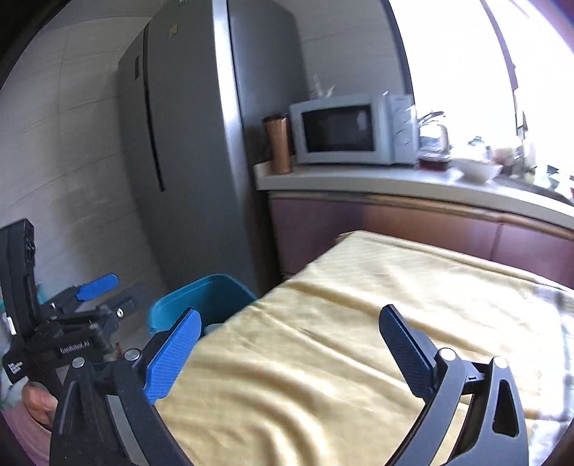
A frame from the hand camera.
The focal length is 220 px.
closer one (the spot at pixel [414, 232], the yellow cloth located at [358, 340]): yellow cloth located at [358, 340]
real distance the yellow cloth located at [358, 340] to the spot at pixel [348, 224] (cm): 44.6
depth of the spot at pixel [165, 227] (cm): 100.3
depth to the spot at pixel [348, 224] (cm): 61.4
the spot at pixel [200, 209] range from camera (cm): 78.3
the spot at pixel [168, 382] depth estimate (cm): 6.8
the spot at pixel [442, 137] distance from viewpoint (cm): 63.7
